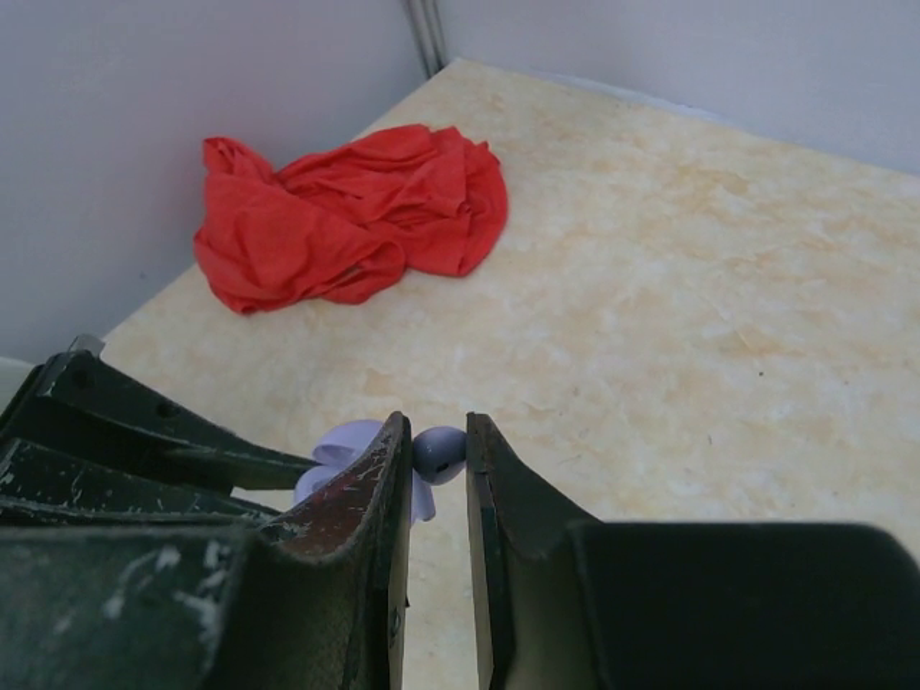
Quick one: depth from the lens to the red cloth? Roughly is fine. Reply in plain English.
Estimated at 593 mm.

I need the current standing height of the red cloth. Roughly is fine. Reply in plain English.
It stands 90 mm high.

